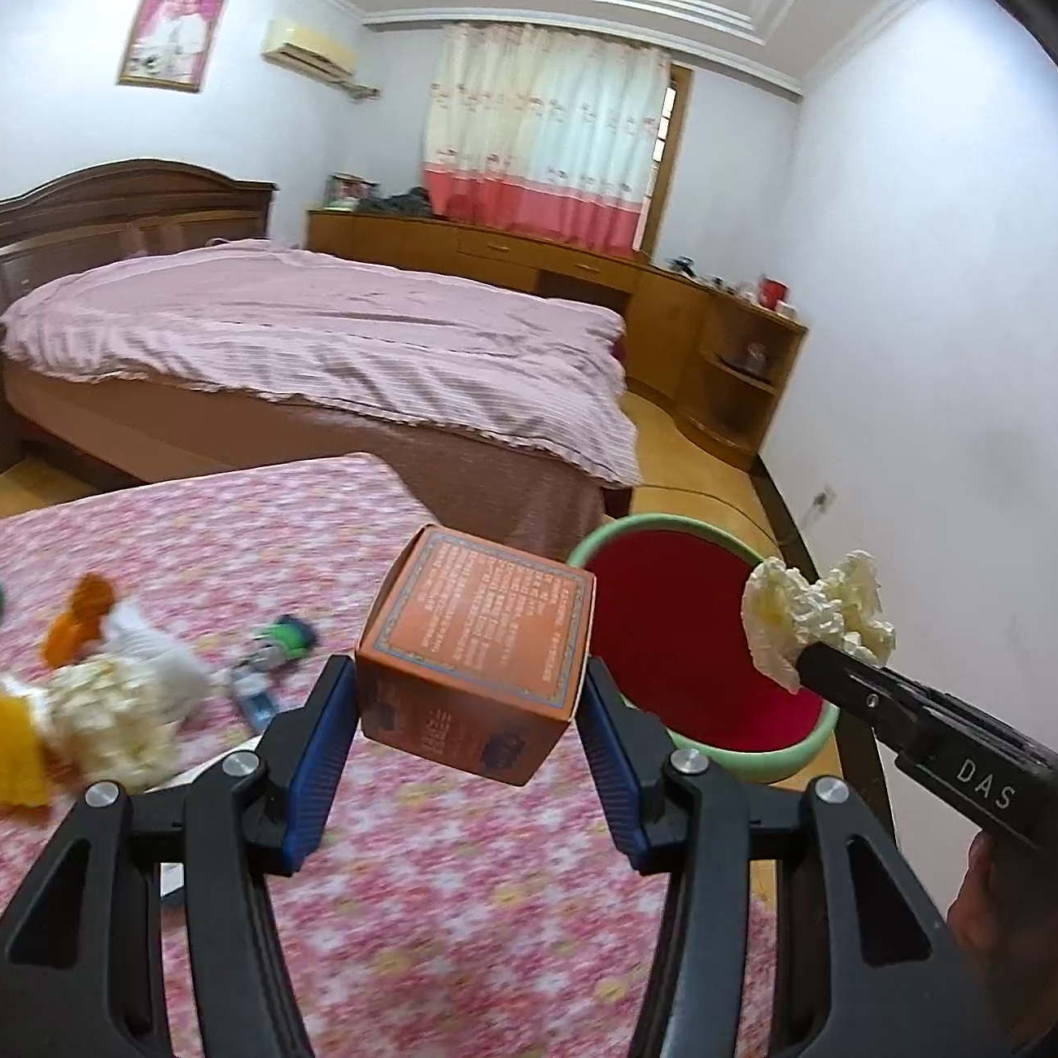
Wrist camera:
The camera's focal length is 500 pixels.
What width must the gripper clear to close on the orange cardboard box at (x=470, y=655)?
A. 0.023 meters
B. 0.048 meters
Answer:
B. 0.048 meters
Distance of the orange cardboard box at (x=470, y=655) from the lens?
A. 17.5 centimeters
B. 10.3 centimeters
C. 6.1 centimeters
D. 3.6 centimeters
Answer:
B. 10.3 centimeters
